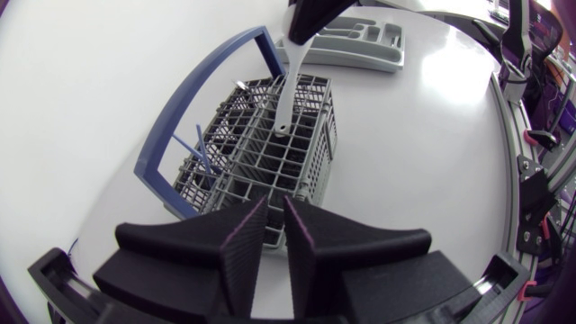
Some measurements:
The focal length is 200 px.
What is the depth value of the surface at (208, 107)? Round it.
about 21 inches
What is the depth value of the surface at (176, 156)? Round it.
about 17 inches
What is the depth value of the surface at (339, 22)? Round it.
about 23 inches
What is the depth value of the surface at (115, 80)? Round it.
about 17 inches
